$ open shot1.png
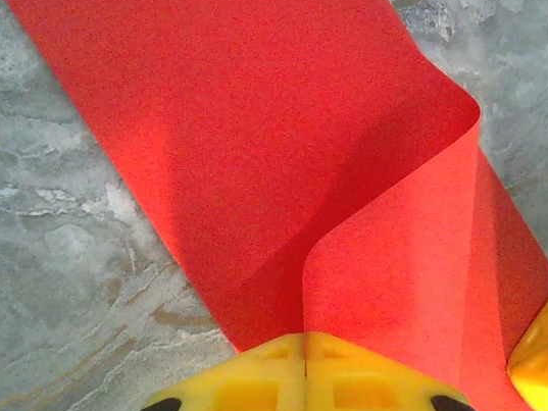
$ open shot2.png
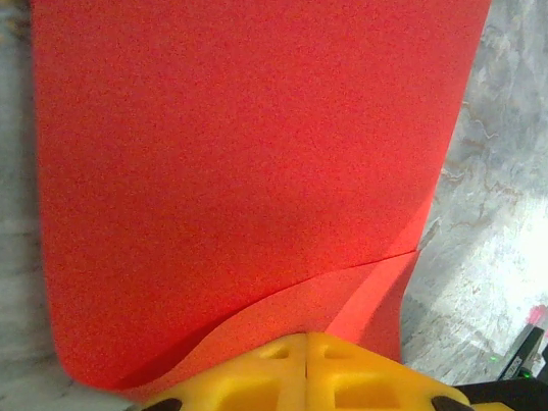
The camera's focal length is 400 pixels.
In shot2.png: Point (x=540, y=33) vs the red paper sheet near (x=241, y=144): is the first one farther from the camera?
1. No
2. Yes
2
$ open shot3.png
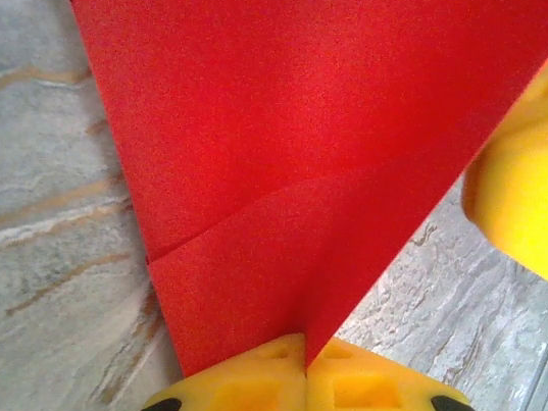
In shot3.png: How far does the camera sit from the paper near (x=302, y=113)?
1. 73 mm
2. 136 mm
1
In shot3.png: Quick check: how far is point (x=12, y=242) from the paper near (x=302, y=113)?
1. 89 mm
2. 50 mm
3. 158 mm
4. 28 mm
2
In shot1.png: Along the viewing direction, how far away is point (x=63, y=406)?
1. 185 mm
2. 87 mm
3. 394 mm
2
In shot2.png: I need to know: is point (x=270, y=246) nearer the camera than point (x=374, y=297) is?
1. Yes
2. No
1
